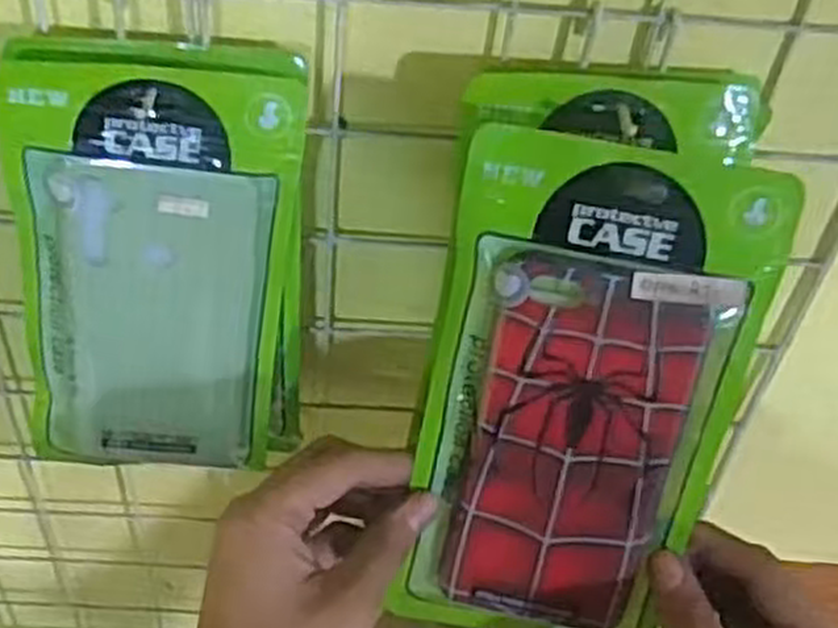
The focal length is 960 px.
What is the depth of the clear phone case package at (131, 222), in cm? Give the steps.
Endpoints: (150, 35), (150, 463)
Physical span ≈ 18.5 cm
Span in the image = 463 − 35 = 428 px
Depth = focal length × physical span ÷ span in the image = 960 × 18.5 ÷ 428 = 41.5 cm
